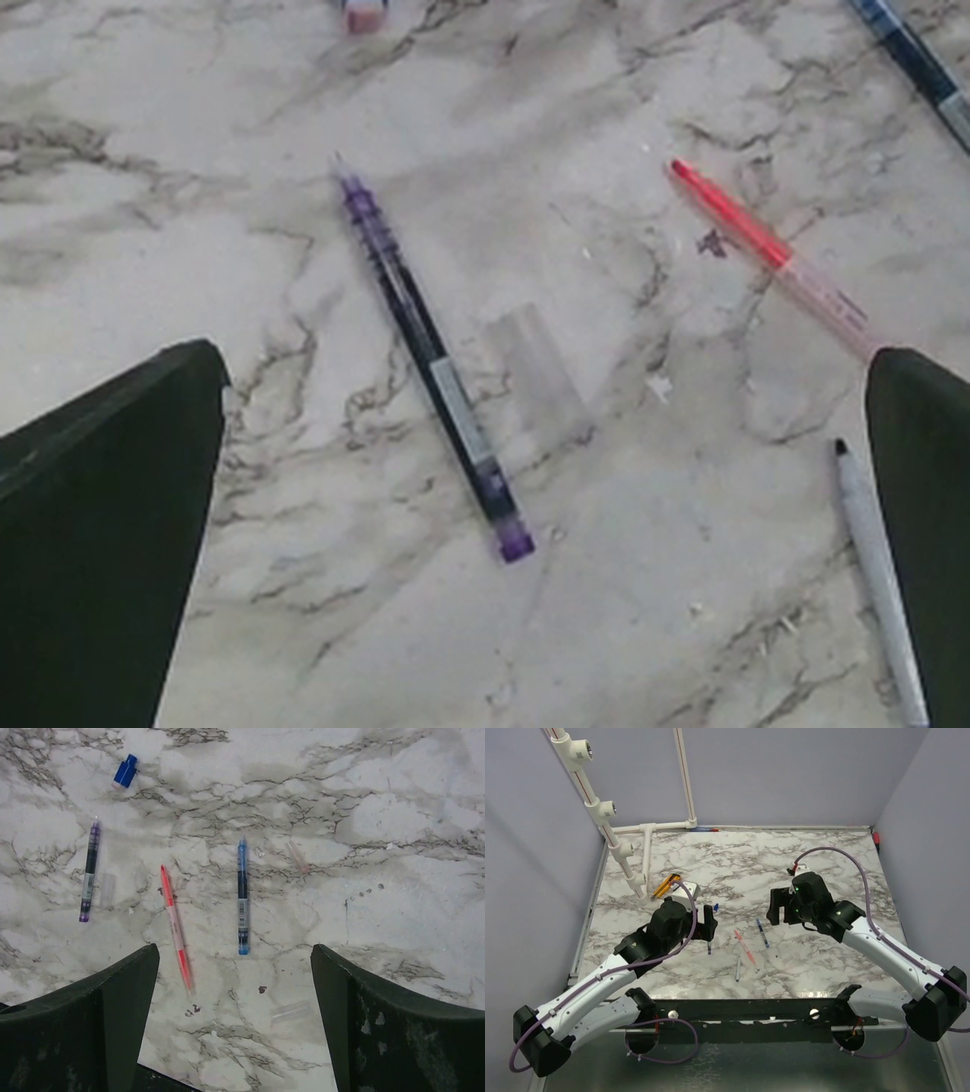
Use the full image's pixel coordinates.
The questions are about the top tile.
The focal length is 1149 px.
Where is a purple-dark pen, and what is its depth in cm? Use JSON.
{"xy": [436, 366], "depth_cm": 31.6}
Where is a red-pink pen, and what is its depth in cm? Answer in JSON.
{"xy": [778, 259], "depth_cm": 34.5}
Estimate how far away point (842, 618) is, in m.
0.33
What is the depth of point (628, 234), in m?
0.34
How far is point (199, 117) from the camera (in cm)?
32.3
